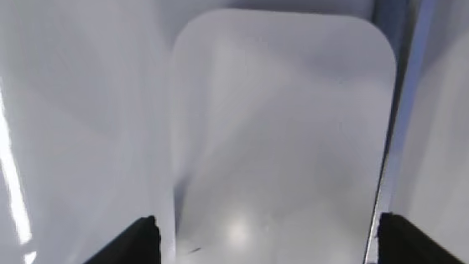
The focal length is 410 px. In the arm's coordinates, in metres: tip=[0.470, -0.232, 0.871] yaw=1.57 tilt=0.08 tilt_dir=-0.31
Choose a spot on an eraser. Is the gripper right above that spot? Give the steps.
Eraser: pixel (281, 180)
Spot straight below the gripper: (266, 225)
Gap right in the image ≈ 0.005 m
Gap up in the image ≈ 0.016 m
Image right, in the arm's axes = (cos(yaw), sin(yaw)) = (cos(1.57), sin(1.57)) = (0.001, 1.000)
Image up, in the arm's axes = (-sin(yaw), cos(yaw)) = (-1.000, 0.001)
Move = gap right * image right + gap up * image up = 0.005 * (0.001, 1.000) + 0.016 * (-1.000, 0.001) = (-0.016, 0.005) m
Target = tip + move = (0.470, -0.232) + (-0.016, 0.005) = (0.454, -0.227) m
Distance to move = sqrt((-0.016)^2 + 0.005^2) = 0.017 m
Lined up (within 0.02 m)? 0.017 < 0.02, so yes
